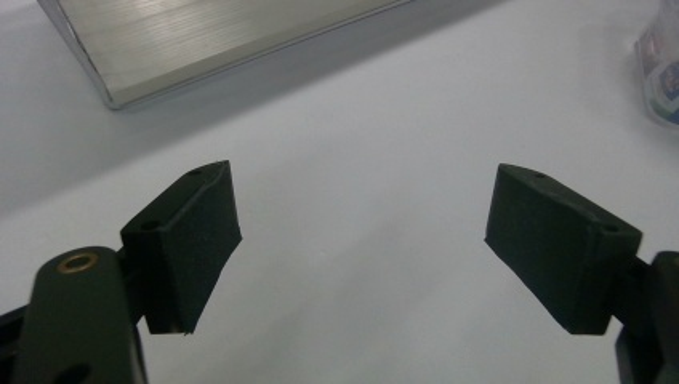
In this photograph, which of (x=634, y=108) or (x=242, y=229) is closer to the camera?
(x=242, y=229)

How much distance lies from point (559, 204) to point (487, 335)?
93mm

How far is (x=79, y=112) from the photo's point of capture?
0.209 meters

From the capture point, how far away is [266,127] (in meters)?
0.212

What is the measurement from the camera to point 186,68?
0.730 ft

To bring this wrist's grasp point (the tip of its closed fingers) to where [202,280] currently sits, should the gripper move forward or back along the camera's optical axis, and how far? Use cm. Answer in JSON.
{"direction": "back", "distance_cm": 2.7}

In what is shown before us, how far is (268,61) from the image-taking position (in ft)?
0.809

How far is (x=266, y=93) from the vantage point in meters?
0.228

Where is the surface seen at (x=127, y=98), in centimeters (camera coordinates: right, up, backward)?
(-12.9, 5.7, -21.0)

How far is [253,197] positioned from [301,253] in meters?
0.041

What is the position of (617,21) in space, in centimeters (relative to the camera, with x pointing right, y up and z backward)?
(24.4, 15.0, -30.3)

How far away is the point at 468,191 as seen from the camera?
19.4 cm

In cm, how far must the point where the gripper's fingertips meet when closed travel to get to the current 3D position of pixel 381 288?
6.6

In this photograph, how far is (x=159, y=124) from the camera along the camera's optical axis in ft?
0.684

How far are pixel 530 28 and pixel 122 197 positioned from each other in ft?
1.073

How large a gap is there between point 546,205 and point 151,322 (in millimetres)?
96

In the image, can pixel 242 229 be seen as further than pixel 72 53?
No

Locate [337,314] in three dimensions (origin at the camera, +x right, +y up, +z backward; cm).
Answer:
(-0.1, -5.4, -15.3)

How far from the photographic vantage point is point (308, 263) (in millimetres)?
165

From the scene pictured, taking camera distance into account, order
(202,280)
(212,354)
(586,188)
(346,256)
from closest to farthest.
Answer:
(202,280) < (212,354) < (346,256) < (586,188)

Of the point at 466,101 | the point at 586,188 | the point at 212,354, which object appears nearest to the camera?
the point at 212,354

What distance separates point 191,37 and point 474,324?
9.71 inches

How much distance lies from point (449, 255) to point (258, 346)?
98 millimetres

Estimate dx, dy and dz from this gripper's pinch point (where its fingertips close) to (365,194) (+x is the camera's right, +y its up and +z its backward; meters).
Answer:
(0.004, 0.001, -0.078)

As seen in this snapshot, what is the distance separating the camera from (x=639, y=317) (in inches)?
2.66

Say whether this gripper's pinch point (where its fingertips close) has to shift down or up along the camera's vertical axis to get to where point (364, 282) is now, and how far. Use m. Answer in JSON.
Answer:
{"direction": "down", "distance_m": 0.040}
